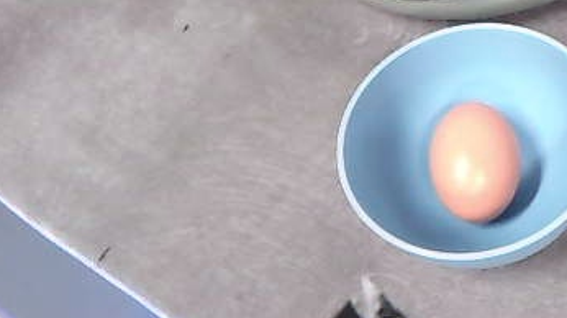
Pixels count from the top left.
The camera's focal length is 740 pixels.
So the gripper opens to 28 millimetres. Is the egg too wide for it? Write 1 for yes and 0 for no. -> 1
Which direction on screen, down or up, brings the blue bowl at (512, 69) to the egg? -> down
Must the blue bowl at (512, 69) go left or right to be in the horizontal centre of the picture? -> left
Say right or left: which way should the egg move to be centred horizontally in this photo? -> left
